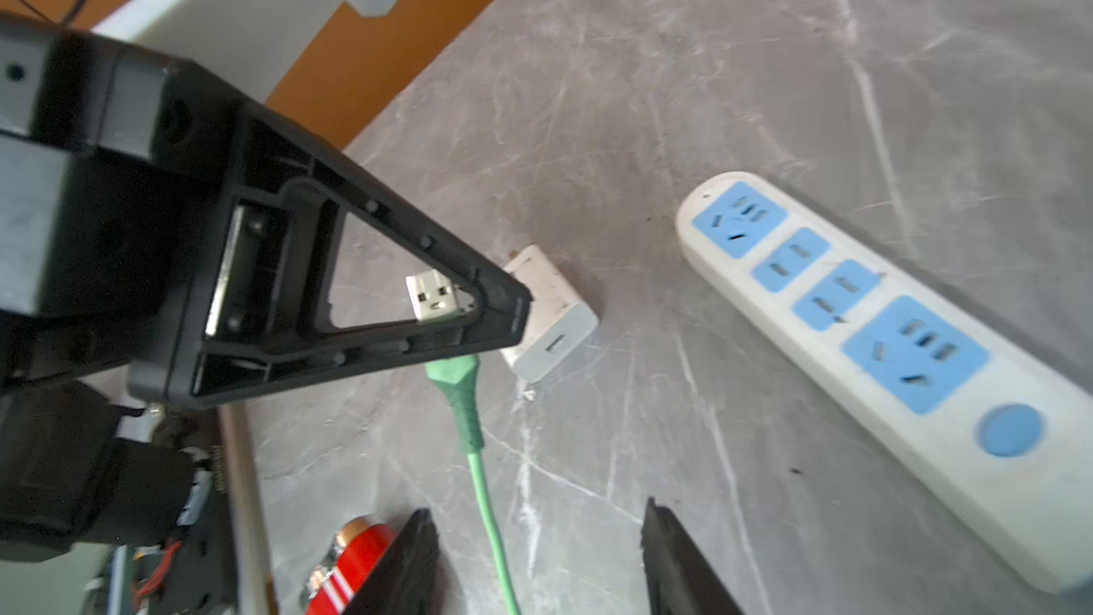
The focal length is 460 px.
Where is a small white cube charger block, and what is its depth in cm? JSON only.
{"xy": [562, 320], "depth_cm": 25.4}
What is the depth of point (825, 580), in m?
0.178
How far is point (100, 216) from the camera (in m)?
0.082
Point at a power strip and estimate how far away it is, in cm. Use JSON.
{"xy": [1074, 492], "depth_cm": 14.0}
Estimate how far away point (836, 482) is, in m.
0.190
